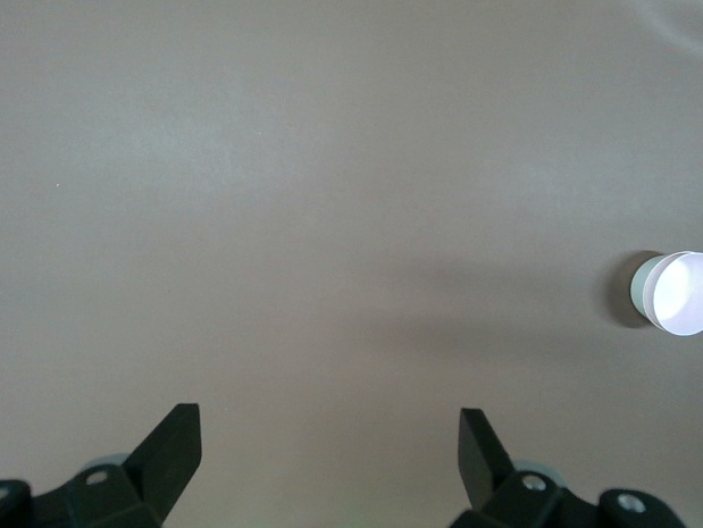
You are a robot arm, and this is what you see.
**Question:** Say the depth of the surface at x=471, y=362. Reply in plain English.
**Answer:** The distance between the lens and the surface at x=471, y=362 is 66 centimeters.

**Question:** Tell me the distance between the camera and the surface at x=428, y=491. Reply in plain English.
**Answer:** The distance between the lens and the surface at x=428, y=491 is 68 centimeters.

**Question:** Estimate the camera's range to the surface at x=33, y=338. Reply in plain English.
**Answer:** Judging by eye, the surface at x=33, y=338 is 63 centimeters from the camera.

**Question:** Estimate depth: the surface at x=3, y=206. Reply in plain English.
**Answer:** In this image, the depth of the surface at x=3, y=206 is roughly 61 centimeters.

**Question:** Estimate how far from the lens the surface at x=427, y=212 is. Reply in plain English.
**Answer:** From the viewpoint of this photo, the surface at x=427, y=212 is 63 centimeters away.

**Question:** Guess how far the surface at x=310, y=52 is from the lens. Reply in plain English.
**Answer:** From where the picture was taken, the surface at x=310, y=52 is about 60 centimeters away.

